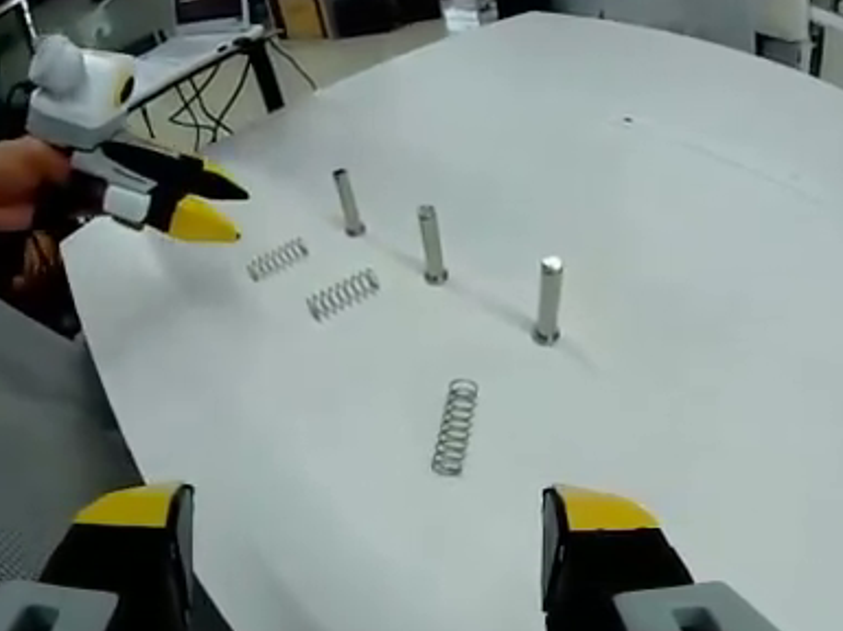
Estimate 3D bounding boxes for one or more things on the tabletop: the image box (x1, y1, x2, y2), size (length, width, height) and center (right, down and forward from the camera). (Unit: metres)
- metal pin: [532, 256, 563, 346], [0.013, 0.010, 0.057], [0.073, -0.004, 0.260] m

